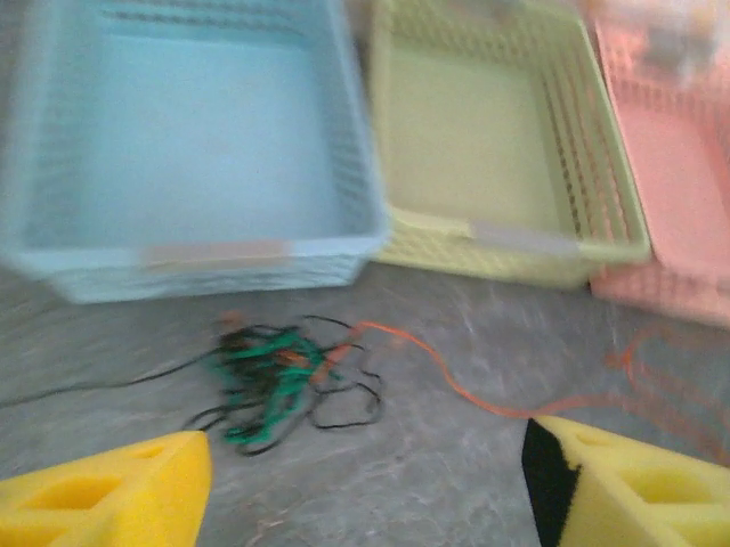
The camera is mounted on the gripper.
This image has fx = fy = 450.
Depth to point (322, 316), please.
34 centimeters from the camera.
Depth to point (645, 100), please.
55 centimeters from the camera.
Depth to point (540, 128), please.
48 centimeters from the camera.
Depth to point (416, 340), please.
35 centimeters from the camera.
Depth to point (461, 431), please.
32 centimeters from the camera.
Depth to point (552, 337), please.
37 centimeters from the camera.
